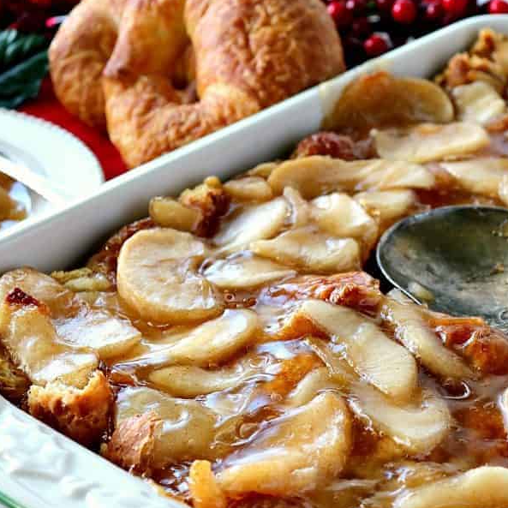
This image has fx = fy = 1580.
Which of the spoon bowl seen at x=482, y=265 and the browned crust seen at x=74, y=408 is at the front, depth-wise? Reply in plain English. The closer one is the browned crust.
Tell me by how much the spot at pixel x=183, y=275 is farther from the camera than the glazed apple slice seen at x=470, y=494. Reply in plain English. The spot at pixel x=183, y=275 is 0.096 meters farther back.
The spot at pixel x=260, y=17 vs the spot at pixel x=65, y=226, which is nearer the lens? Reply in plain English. Closer: the spot at pixel x=65, y=226
